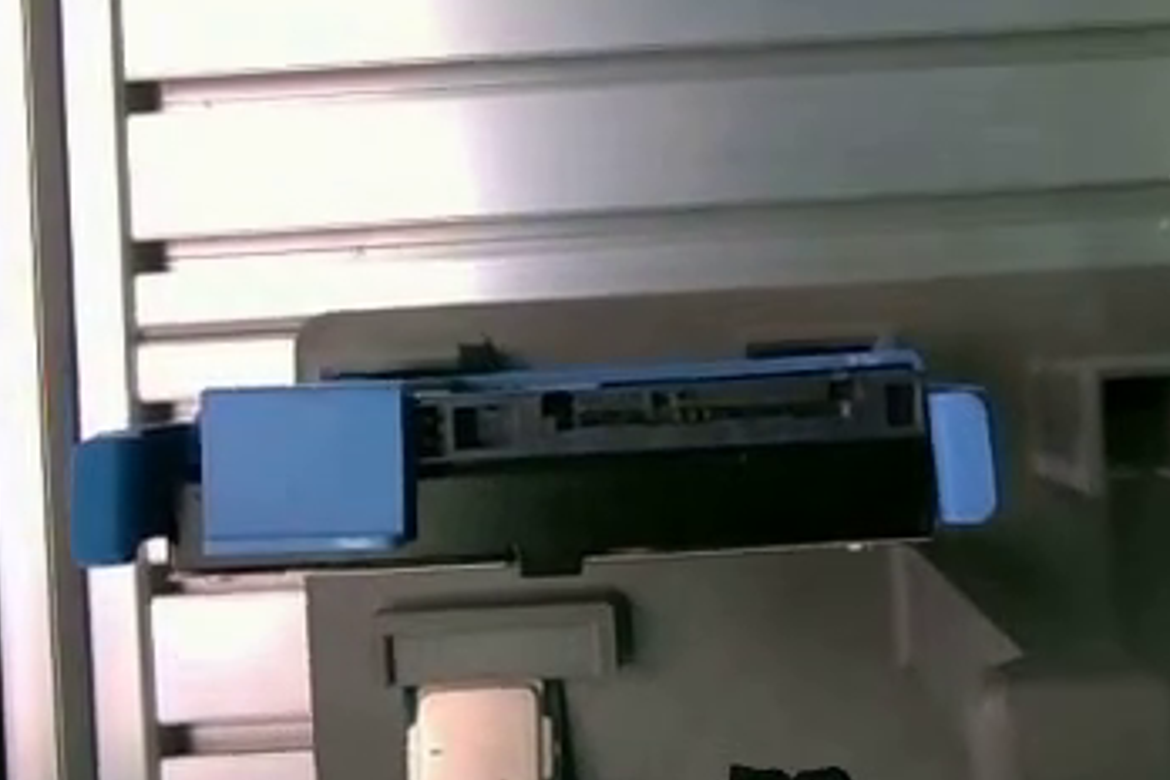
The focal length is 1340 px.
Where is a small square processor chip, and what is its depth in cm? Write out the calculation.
Position in the image: (472, 754)
Edges: (408, 754), (553, 754)
Size in pixels = 553 - 408 = 145 px
True size ≈ 3.4 cm
Distance from the camera = focal length * true size / size in pixels = 1340 * 3.4 / 145 = 31.4 cm
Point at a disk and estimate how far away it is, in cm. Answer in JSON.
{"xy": [546, 472], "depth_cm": 17.3}
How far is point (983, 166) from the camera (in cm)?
33.0
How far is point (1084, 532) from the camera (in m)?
0.32
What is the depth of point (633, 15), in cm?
33.0
